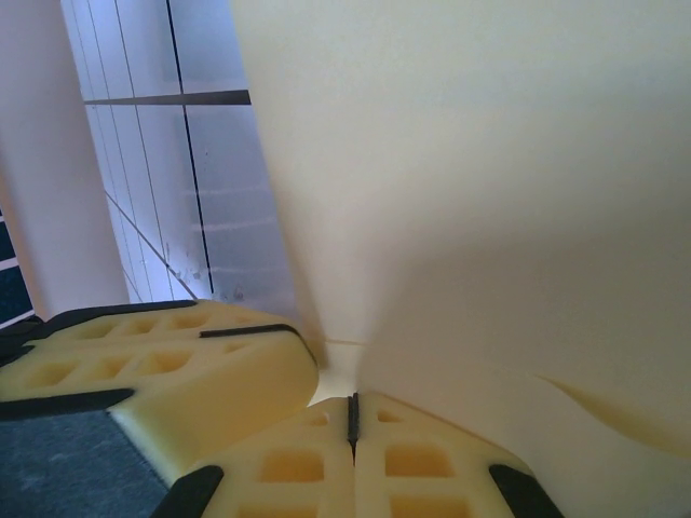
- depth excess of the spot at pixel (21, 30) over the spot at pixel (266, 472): 39cm.
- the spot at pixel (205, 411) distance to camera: 8cm.
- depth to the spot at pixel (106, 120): 36cm.
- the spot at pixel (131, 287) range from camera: 53cm.
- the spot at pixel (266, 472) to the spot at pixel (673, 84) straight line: 7cm.
